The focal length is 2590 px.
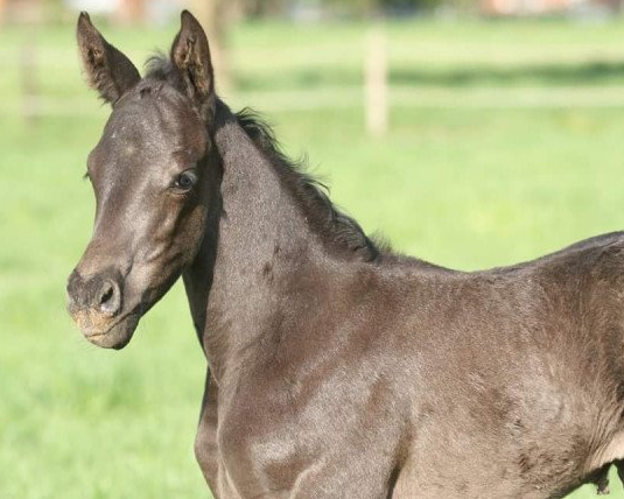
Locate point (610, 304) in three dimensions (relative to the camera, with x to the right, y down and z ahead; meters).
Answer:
(0.90, 0.17, 7.82)

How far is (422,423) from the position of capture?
7753 mm

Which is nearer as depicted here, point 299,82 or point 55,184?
point 55,184

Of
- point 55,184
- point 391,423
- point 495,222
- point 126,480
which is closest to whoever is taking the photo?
point 391,423

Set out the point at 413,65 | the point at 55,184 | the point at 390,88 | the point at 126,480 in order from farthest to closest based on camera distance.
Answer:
the point at 413,65 → the point at 390,88 → the point at 55,184 → the point at 126,480

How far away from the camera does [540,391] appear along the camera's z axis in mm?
7723

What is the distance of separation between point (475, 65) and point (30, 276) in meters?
47.3

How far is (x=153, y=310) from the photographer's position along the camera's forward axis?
979 inches

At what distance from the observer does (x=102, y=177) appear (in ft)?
25.5

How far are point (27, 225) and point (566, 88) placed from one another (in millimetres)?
28946

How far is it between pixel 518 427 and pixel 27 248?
22591 mm

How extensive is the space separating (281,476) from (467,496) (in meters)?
0.58

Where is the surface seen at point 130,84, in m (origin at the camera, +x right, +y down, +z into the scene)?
(-0.58, -0.53, 8.27)

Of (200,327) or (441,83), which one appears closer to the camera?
(200,327)

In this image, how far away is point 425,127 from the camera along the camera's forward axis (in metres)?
50.9

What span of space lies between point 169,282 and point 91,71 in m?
0.89

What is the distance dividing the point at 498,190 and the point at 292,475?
26.4 metres

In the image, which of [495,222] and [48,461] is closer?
[48,461]

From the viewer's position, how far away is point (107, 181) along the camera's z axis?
25.3 ft

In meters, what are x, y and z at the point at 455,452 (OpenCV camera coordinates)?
(0.43, 0.61, 7.71)

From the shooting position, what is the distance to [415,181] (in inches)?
1436

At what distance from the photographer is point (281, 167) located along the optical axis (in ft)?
28.0

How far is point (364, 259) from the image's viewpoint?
27.9 feet
